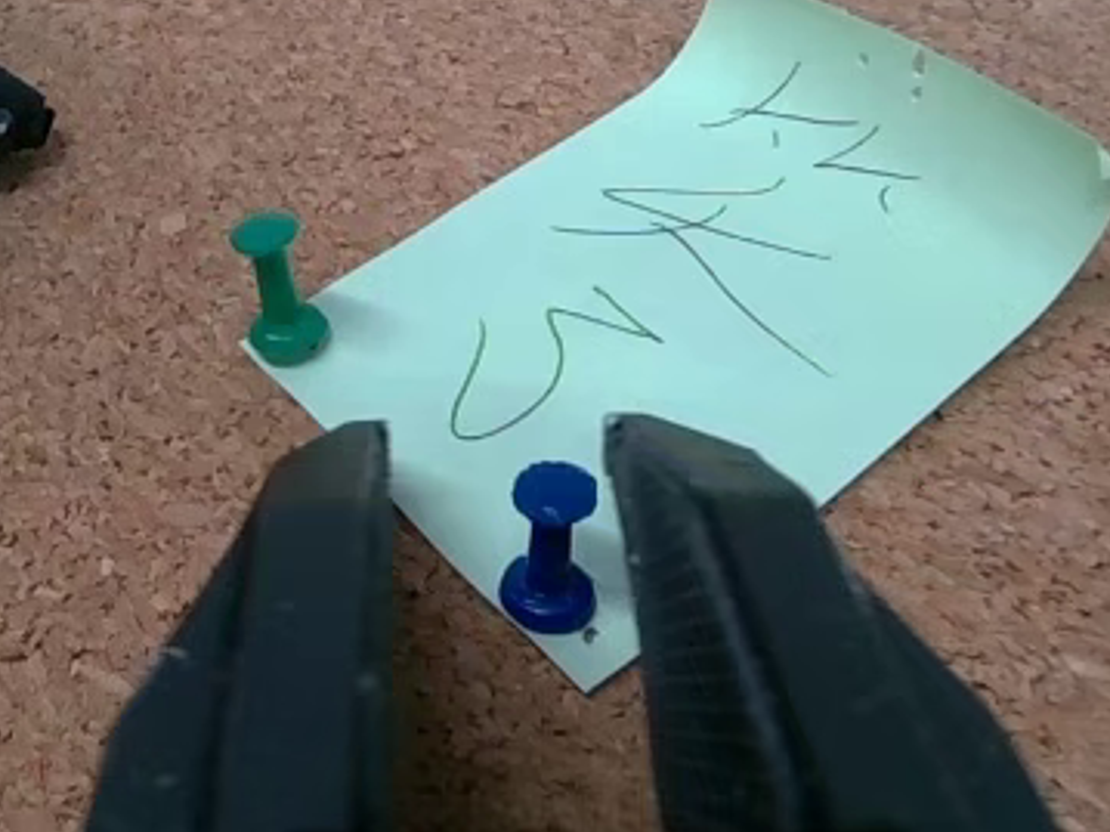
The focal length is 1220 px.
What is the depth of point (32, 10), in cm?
17.0
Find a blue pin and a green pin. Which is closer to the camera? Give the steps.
Blue pin: pixel (545, 536), depth ≈ 9.5 cm
Green pin: pixel (276, 286), depth ≈ 11.8 cm
Compare the depths: 9.5 < 11.8
Answer: blue pin
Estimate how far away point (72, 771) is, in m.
0.095
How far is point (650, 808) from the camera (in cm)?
8.9
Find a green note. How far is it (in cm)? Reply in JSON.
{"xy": [765, 273], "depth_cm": 12.4}
